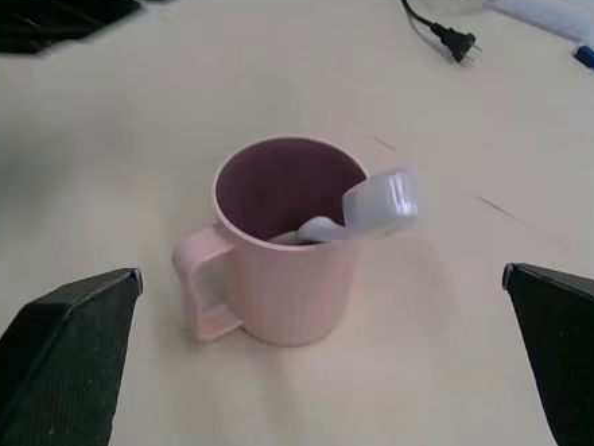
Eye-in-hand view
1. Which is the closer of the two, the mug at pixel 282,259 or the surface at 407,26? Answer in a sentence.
Weighing the mug at pixel 282,259 against the surface at 407,26 for camera distance, the nearer is the mug at pixel 282,259.
